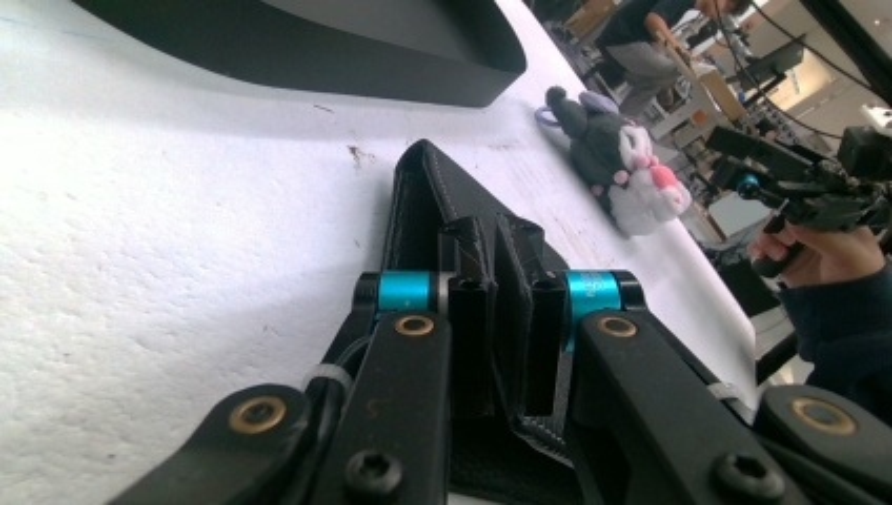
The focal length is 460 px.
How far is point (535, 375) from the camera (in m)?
0.086
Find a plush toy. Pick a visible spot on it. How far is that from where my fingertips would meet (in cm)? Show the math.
Where the fingertips would meet: pixel (485, 282), depth ≈ 11.4 cm
Plush toy: pixel (640, 192), depth ≈ 33.4 cm
Forward = object depth - fingertip depth = 33.4 - 11.4 = 22.0 cm
Right of the fingertips ≈ 13.3 cm
Down from the fingertips ≈ -5.2 cm
Total distance = sqrt(forward^2 + right^2 + down^2) = sqrt(22.0^2 + 13.3^2 + (-5.2)^2) = 26.2 cm
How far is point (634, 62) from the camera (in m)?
3.233
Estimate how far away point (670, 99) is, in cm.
331.8
